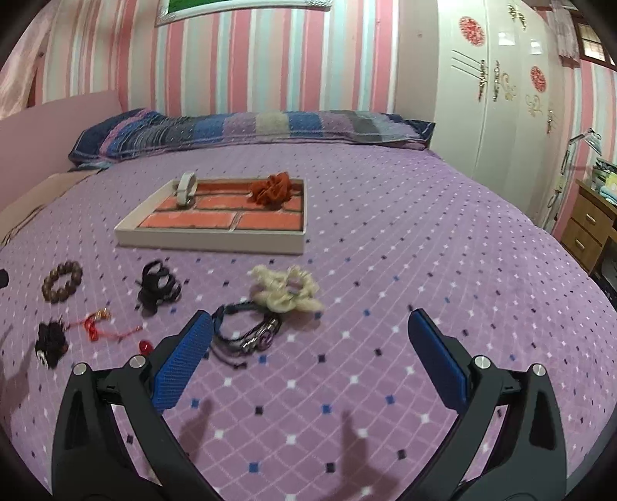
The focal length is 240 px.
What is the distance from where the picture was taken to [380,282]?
0.285 meters

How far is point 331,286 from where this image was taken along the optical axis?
0.930 ft

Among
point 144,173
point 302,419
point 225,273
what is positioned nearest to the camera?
point 302,419

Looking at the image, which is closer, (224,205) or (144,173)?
(224,205)

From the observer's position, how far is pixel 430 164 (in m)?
0.919

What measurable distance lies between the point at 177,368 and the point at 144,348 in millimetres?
154

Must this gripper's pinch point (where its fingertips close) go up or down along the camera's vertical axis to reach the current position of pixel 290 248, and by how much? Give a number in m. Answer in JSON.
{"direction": "up", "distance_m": 0.033}

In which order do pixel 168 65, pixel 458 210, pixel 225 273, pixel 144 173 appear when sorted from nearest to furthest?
1. pixel 225 273
2. pixel 458 210
3. pixel 144 173
4. pixel 168 65

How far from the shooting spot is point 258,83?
1.418m

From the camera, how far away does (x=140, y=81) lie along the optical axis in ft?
4.007

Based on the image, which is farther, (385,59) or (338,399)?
(385,59)

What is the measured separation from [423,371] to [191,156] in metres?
1.052

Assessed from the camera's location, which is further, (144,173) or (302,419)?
(144,173)

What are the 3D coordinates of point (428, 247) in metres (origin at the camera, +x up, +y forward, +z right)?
(-0.003, 0.359, 0.200)

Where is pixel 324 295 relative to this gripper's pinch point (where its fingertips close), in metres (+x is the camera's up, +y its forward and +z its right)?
(-0.021, 0.141, 0.019)

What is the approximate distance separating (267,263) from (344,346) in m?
0.159

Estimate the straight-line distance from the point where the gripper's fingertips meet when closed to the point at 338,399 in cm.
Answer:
9.6

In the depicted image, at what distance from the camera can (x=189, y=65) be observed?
49.11 inches

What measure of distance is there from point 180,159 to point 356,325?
957mm

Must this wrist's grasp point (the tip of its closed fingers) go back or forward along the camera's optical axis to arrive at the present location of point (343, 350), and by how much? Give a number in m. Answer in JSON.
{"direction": "forward", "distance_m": 0.075}

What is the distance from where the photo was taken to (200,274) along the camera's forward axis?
0.286 meters

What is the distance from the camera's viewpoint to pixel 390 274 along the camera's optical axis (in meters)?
0.298

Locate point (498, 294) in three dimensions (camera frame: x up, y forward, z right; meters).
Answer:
(-0.070, 0.255, 0.272)

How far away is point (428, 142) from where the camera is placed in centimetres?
115.8

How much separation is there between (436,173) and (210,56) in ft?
5.625

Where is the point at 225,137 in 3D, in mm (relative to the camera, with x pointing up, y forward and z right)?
(530, 1030, -400)

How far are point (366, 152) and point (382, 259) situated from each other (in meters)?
0.750
